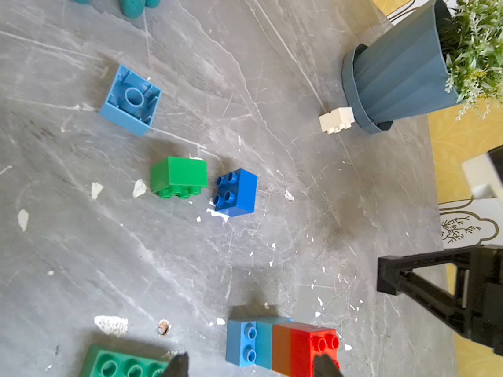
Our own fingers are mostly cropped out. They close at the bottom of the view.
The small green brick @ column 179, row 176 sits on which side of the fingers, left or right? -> left
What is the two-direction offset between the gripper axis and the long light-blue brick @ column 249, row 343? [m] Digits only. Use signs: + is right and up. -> 0.003, -0.116
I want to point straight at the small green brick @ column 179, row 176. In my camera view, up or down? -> up
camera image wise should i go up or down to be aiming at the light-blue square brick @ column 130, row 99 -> up
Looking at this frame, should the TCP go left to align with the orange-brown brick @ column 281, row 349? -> no
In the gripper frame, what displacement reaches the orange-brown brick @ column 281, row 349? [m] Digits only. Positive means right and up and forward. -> 0.026, -0.105, 0.091
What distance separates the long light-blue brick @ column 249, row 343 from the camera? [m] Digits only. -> 0.241
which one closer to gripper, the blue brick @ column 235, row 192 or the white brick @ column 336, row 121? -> blue brick
